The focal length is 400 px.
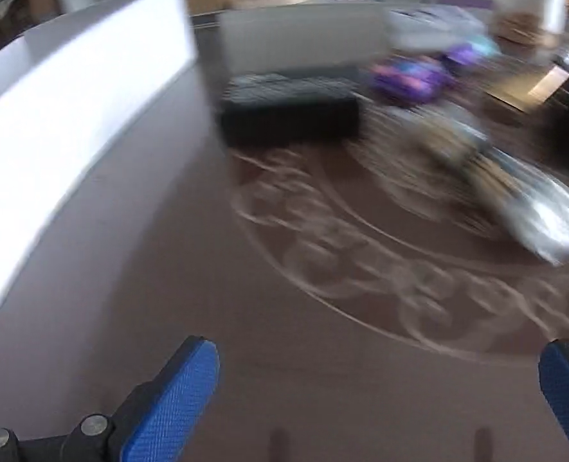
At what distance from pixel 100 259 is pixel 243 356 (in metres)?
0.12

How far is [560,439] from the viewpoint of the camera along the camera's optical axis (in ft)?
0.36

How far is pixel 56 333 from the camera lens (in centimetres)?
19.6

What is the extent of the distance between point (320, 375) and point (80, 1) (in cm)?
445.2

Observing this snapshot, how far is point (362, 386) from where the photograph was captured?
14.8 cm

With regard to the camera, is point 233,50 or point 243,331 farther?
point 233,50

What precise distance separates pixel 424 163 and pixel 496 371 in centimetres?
13.9

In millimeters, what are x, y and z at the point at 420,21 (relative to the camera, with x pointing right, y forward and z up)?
(126, 340, 212)

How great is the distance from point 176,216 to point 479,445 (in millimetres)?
203

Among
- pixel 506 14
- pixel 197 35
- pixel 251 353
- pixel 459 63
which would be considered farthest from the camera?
pixel 197 35

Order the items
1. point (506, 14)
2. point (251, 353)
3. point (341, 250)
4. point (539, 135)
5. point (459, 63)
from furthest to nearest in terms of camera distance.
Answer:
1. point (506, 14)
2. point (459, 63)
3. point (539, 135)
4. point (341, 250)
5. point (251, 353)

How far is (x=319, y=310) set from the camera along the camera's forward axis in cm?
17.7

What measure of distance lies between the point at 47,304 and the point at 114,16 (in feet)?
0.77

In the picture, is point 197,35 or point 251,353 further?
point 197,35

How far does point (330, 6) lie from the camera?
1.687 feet

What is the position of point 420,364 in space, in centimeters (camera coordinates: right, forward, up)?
(5.4, 14.9, -5.5)

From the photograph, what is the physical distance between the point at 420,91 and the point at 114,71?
0.26 metres

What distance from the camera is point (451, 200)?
0.21 m

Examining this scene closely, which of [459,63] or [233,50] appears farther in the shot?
[233,50]

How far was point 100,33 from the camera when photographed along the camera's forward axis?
275mm

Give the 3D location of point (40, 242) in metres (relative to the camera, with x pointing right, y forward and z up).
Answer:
(-0.183, 0.254, -0.009)

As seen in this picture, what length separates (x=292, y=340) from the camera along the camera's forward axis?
169mm

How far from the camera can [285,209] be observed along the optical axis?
226 millimetres
